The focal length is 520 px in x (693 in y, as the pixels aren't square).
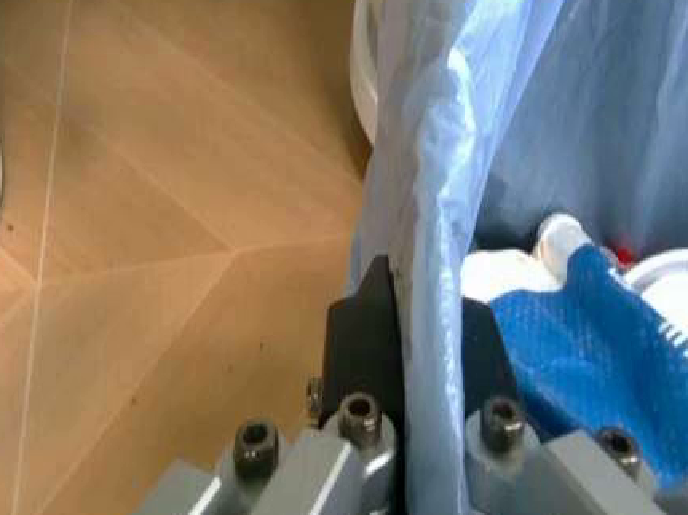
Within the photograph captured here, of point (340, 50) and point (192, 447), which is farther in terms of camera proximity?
point (340, 50)

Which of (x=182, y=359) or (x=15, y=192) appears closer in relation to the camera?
(x=182, y=359)

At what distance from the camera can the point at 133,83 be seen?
660 mm

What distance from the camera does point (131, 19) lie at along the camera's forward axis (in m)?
0.710

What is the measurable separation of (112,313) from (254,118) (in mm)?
244

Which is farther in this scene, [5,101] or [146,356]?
[5,101]

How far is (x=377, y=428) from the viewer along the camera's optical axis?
9.4cm

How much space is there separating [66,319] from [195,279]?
0.413 feet

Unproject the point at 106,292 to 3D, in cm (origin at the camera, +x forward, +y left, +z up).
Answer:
(52.9, 24.0, -2.7)

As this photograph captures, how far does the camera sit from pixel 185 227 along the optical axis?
570 mm

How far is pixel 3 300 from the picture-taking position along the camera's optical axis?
51.8 centimetres

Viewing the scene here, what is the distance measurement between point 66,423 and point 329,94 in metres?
0.409

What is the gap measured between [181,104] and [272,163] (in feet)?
0.441

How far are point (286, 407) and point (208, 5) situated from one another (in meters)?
0.463

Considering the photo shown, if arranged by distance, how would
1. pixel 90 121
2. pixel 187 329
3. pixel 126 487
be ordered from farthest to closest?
pixel 90 121 > pixel 187 329 > pixel 126 487

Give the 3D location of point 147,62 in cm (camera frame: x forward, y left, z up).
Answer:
(67.8, 25.1, 18.7)

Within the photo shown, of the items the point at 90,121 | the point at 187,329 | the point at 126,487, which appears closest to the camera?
the point at 126,487

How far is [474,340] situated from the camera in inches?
4.39

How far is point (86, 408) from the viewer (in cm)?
47.5

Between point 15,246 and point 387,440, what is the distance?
1.882ft

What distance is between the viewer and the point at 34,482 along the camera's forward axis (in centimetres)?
44.3

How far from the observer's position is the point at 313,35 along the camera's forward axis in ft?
2.350

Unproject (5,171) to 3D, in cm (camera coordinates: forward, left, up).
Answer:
(59.0, 37.8, 7.2)
